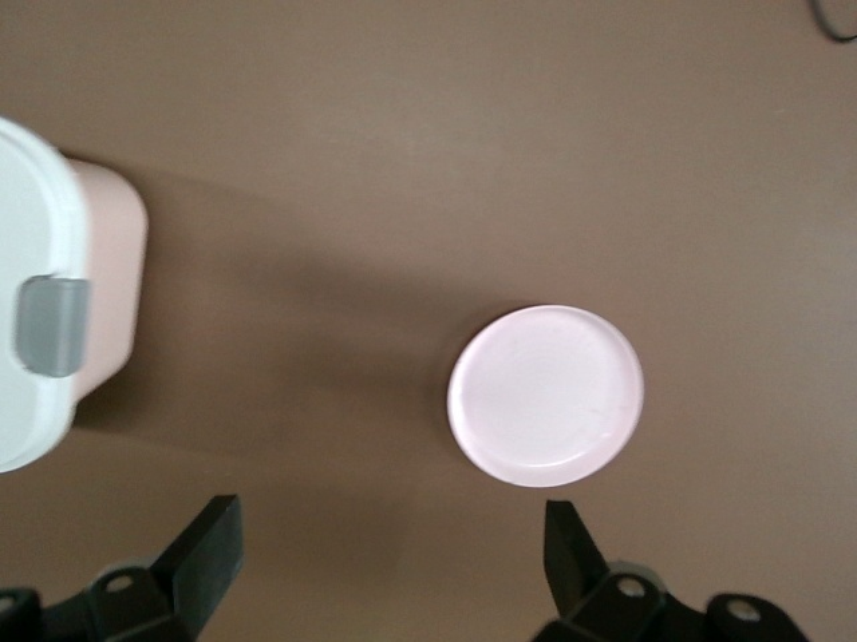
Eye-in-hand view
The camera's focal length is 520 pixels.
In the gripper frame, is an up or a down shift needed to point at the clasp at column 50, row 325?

Shift up.

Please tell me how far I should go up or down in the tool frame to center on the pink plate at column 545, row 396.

Go 5.2 centimetres down.

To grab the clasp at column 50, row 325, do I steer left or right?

Looks like left.

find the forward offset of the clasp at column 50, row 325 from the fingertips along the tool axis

Approximately 16.8 centimetres.

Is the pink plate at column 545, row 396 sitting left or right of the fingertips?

Right.

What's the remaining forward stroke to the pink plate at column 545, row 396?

Roughly 34.1 centimetres.

